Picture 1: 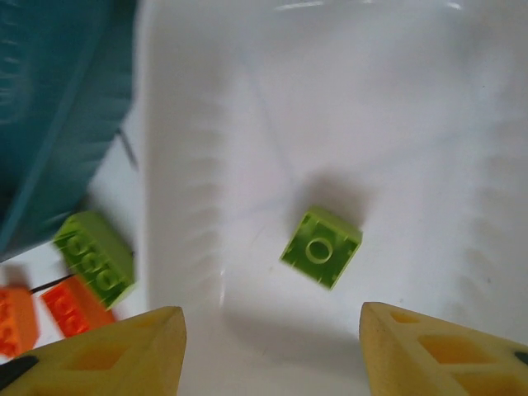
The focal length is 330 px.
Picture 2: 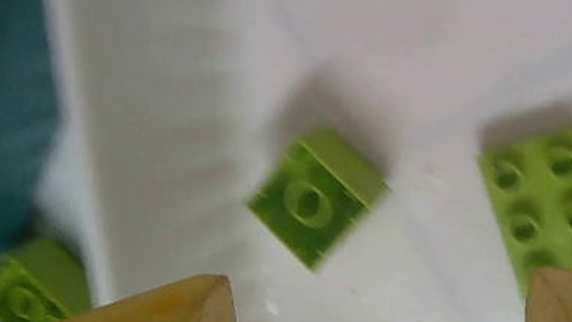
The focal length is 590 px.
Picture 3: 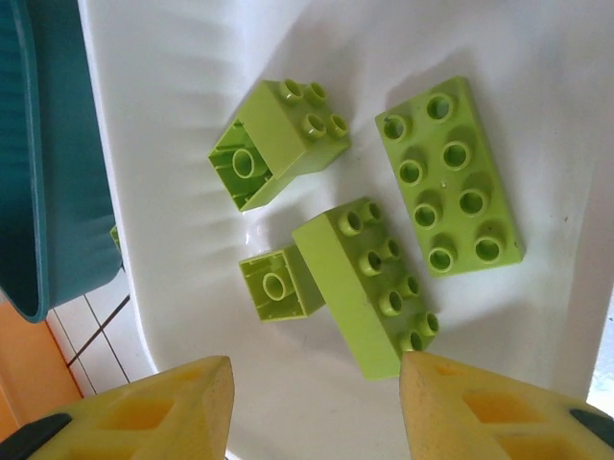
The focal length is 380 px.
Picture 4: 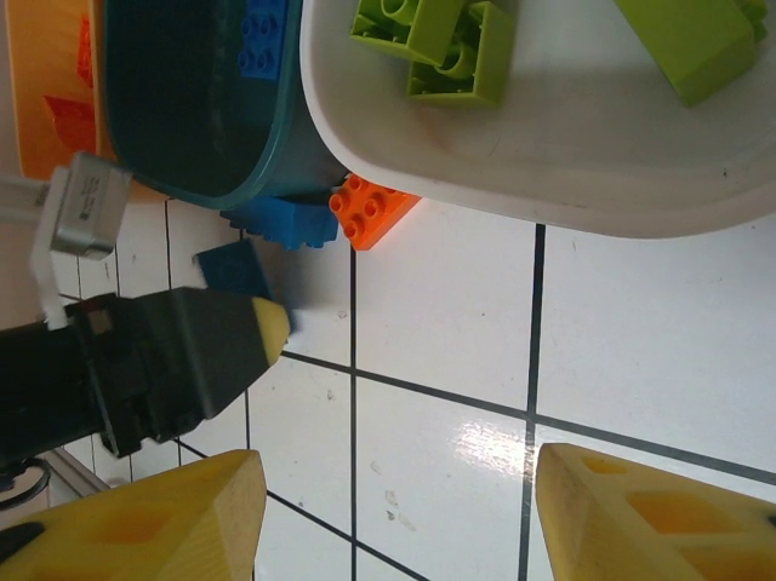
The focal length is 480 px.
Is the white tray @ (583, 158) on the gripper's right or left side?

right

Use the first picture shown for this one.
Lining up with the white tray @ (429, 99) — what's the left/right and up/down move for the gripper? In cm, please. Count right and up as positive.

[+8.1, +4.6]

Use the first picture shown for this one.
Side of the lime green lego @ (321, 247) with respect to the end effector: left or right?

right

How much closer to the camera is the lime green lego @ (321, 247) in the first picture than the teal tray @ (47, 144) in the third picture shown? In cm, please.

3.0

